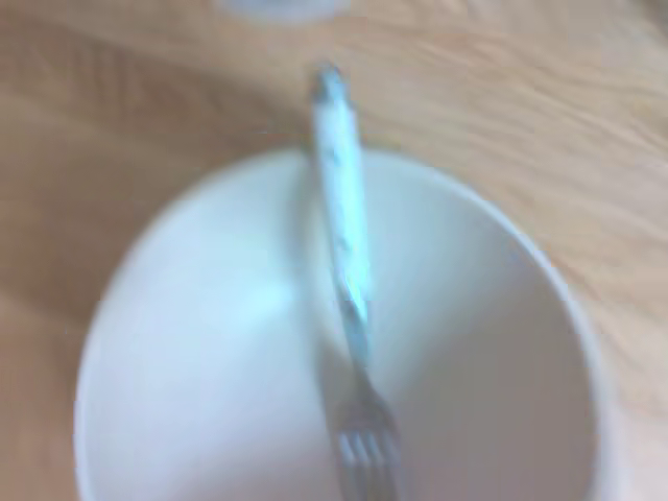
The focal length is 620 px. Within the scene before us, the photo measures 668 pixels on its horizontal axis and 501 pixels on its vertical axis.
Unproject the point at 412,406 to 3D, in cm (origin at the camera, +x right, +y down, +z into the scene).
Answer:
(3.4, 7.3, 30.0)

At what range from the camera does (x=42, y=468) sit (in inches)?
11.39

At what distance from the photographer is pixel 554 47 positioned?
38.9 centimetres

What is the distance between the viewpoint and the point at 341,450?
11.53 inches

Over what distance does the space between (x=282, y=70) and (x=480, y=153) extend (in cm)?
12.5

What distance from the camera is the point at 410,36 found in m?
0.383

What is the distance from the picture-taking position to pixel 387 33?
15.00 inches

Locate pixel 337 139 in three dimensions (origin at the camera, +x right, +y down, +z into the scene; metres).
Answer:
(-0.002, -0.044, 0.237)

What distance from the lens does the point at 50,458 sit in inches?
11.43

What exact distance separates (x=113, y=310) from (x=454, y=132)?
216 millimetres

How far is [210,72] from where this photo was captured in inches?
14.16

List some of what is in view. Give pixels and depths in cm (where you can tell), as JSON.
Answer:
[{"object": "bowl", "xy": [197, 355], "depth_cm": 28.4}, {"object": "fork", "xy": [344, 239]}]

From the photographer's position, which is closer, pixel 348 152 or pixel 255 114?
pixel 348 152

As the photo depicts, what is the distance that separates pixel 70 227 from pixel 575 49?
1.024ft

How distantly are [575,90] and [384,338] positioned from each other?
0.655 ft

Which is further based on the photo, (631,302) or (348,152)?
(631,302)

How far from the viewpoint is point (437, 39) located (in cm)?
38.3

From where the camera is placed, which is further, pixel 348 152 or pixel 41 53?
pixel 41 53
